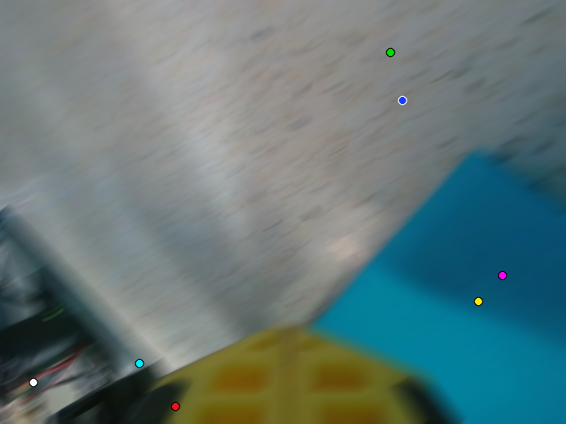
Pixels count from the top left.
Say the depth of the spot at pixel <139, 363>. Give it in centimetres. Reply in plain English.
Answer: Its depth is about 31.7 cm.
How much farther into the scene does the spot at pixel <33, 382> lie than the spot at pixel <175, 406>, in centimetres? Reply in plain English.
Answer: Roughly 32.1 cm.
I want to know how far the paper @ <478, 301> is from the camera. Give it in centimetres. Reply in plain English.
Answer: The paper @ <478, 301> sits about 10.3 cm away.
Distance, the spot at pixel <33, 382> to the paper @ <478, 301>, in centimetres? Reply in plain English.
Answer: My estimate is 46.2 cm.
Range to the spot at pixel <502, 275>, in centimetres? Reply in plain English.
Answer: Looks like 9.7 cm.
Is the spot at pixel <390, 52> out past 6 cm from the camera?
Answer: yes
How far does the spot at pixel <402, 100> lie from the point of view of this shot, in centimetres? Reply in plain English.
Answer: About 10.9 cm from the camera.
